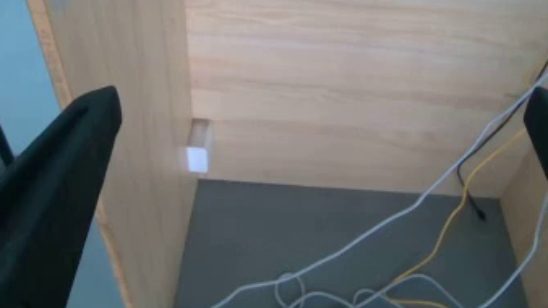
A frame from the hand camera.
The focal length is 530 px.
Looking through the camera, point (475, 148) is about 116.6 cm away.
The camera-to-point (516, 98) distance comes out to 106.3 cm.
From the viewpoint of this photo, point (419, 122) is 112.0 cm away.
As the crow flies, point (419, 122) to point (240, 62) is 38.9 cm.
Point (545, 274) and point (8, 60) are 158.3 cm apart.
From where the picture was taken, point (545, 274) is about 108.6 cm away.
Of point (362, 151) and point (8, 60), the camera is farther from point (8, 60).
